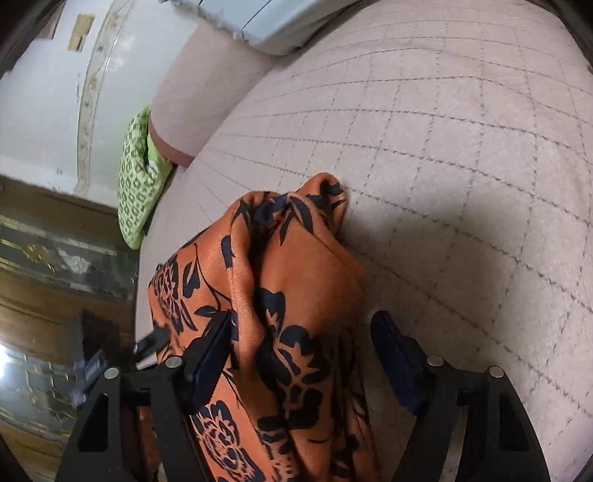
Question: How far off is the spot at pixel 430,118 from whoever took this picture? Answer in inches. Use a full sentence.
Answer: In this image, the depth of the spot at pixel 430,118 is roughly 5.2in.

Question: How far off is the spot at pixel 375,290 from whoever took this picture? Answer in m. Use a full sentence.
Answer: In camera coordinates, the spot at pixel 375,290 has a depth of 0.130m.

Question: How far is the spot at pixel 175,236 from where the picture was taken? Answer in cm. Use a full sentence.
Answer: The camera is separated from the spot at pixel 175,236 by 49.9cm.

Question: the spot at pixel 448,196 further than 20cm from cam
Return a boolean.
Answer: false

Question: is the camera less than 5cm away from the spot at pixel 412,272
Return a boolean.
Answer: false

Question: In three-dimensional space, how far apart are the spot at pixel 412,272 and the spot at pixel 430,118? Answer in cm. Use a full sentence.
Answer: The 3D distance between the spot at pixel 412,272 and the spot at pixel 430,118 comes to 11.1cm.

